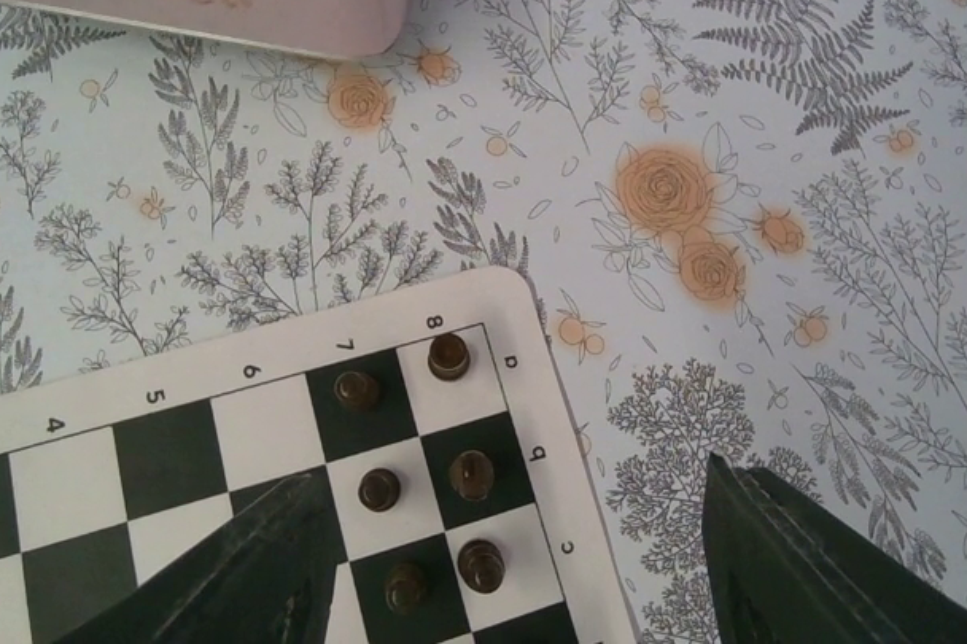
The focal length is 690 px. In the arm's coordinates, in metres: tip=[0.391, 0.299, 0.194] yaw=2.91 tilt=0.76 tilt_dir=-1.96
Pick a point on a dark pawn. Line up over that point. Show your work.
Dark pawn: at (481, 565)
Going straight down, the gripper lands at: (476, 494)
Offset right in the image ≈ 0.002 m
Offset up in the image ≈ -0.023 m
Image right, in the arm's axes = (cos(yaw), sin(yaw)) = (cos(2.91), sin(2.91)) = (-0.973, 0.230)
Image up, in the arm's axes = (-sin(yaw), cos(yaw)) = (-0.230, -0.973)
Move = offset right × image right + offset up × image up = 0.002 × (-0.973, 0.230) + (-0.023) × (-0.230, -0.973) = (0.003, 0.023) m
New position = tip + move = (0.391, 0.299) + (0.003, 0.023) = (0.394, 0.322) m
Length of the move = √(0.003² + 0.023²) = 0.023 m
Lined up before moving (within 0.02 m)? 0.023 ≥ 0.02, so no
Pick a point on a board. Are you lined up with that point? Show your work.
Board: at (27, 500)
Going straight down, the gripper lands at: (476, 494)
Offset right in the image ≈ -0.165 m
Offset up in the image ≈ -0.004 m
Image right, in the arm's axes = (cos(yaw), sin(yaw)) = (cos(2.91), sin(2.91)) = (-0.973, 0.230)
Image up, in the arm's axes = (-sin(yaw), cos(yaw)) = (-0.230, -0.973)
Move = offset right × image right + offset up × image up = -0.165 × (-0.973, 0.230) + (-0.004) × (-0.230, -0.973) = (0.161, -0.034) m
New position = tip + move = (0.391, 0.299) + (0.161, -0.034) = (0.552, 0.265) m
Length of the move = √(0.161² + (-0.034)²) = 0.165 m
Lined up (within 0.02 m)? 0.165 ≥ 0.02, so no
